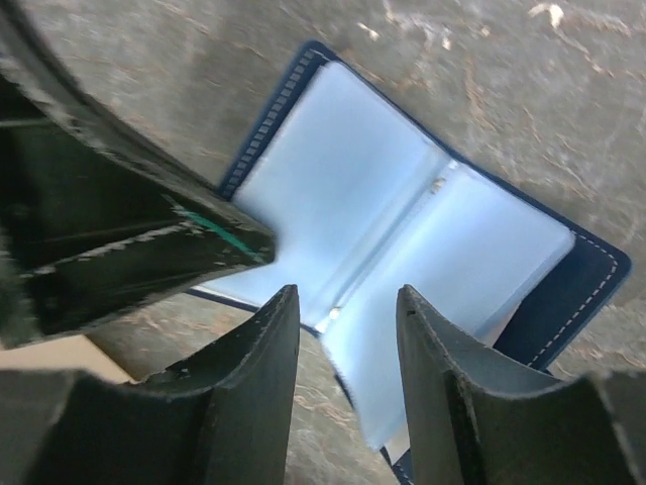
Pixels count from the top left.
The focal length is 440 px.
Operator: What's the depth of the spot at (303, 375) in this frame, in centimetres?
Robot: 21 cm
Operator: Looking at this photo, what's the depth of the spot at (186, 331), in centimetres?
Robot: 22 cm
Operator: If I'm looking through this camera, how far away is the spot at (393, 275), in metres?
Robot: 0.17 m
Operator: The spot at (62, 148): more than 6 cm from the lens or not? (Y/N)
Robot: Y
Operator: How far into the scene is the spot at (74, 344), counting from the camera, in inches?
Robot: 9 in
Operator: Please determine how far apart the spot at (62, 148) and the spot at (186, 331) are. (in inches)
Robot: 5 in
